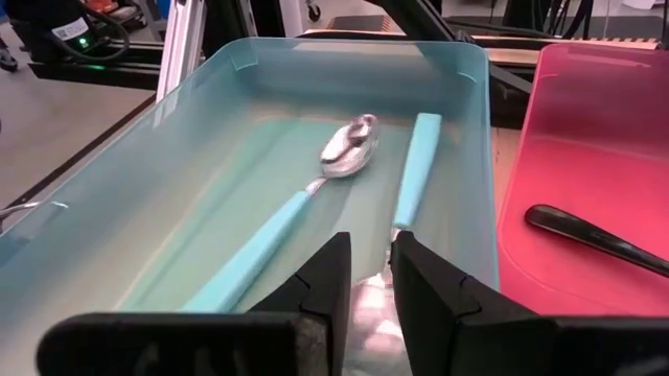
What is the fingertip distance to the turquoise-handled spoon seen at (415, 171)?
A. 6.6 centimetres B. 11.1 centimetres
B. 11.1 centimetres
